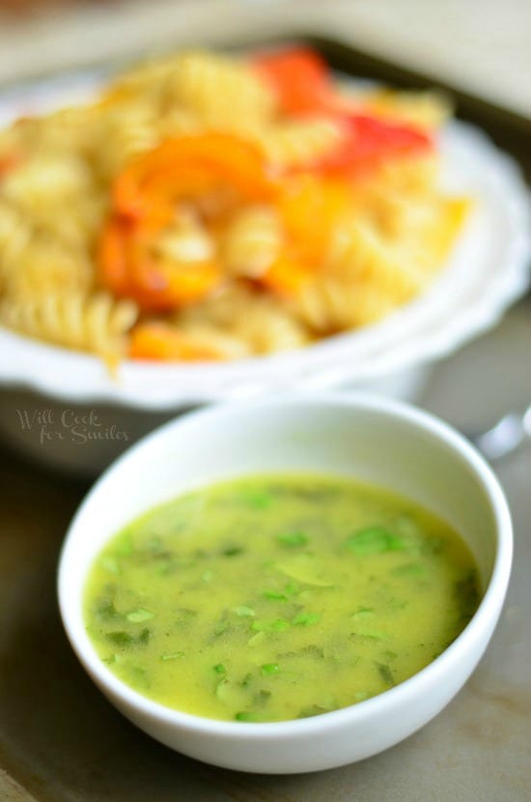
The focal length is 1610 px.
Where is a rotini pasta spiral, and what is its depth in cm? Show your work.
Location: (252, 242)
Opposite edges: (238, 274), (266, 207)
Span in the image = √((266 - 238)² + (274 - 207)²) = 73 px
Real span ≈ 2.1 cm
Distance = focal length · real span / span in the image = 1610 · 2.1 / 73 = 46.3 cm
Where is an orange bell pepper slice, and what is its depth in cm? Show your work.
Location: (157, 212)
Opposite edges: (115, 293), (229, 134)
Span in the image = √((229 - 115)² + (293 - 134)²) = 196 px
Real span ≈ 5.6 cm
Distance = focal length · real span / span in the image = 1610 · 5.6 / 196 = 46.0 cm
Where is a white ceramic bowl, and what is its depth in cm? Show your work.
Location: (314, 448)
Opposite edges: (70, 638), (499, 487)
Span in the image = √((499 - 70)² + (638 - 487)²) = 455 px
Real span ≈ 10.8 cm
Distance = focal length · real span / span in the image = 1610 · 10.8 / 455 = 38.2 cm
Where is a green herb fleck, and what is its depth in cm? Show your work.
Location: (374, 541)
Opposite edges: (345, 542), (403, 541)
Span in the image = √((403 - 345)² + (542 - 541)²) = 58 px
Real span ≈ 1.3 cm
Distance = focal length · real span / span in the image = 1610 · 1.3 / 58 = 36.1 cm
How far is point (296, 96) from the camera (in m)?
0.544
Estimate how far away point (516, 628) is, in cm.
39.0
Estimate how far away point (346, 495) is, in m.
0.395
